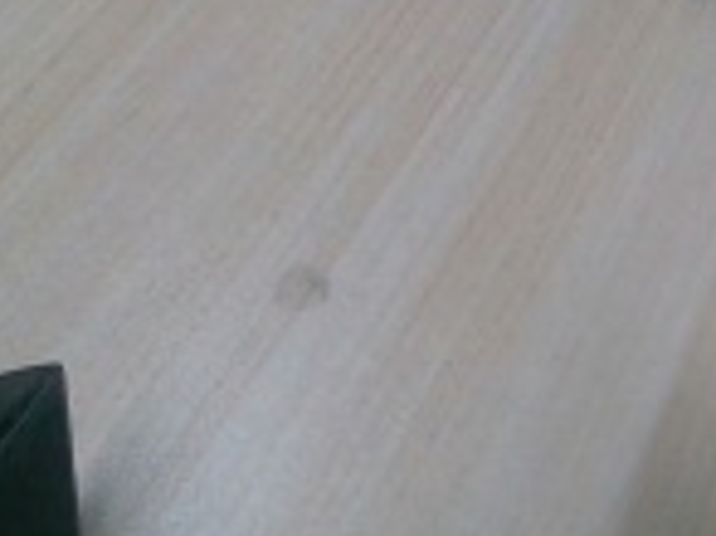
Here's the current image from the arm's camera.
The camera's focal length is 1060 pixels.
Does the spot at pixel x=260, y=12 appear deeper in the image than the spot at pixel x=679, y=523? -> yes
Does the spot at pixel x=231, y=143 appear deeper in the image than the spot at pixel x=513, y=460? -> yes
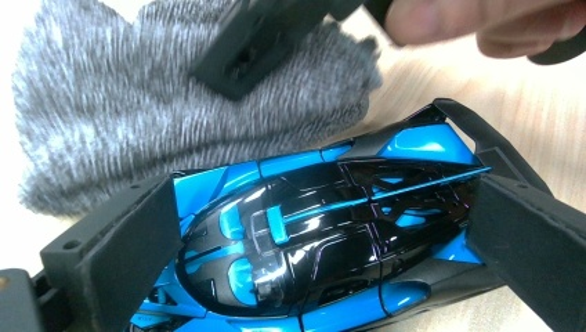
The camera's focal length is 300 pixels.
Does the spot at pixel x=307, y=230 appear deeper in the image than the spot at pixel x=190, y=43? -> no
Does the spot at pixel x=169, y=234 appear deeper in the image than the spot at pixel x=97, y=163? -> no
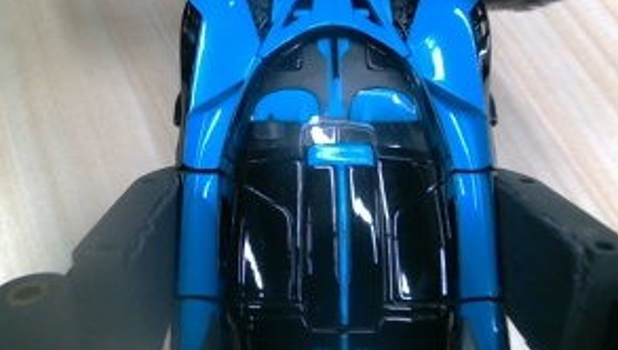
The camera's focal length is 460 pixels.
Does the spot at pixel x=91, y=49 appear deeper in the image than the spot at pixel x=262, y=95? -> yes
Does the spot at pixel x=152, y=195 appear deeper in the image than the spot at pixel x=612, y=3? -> no
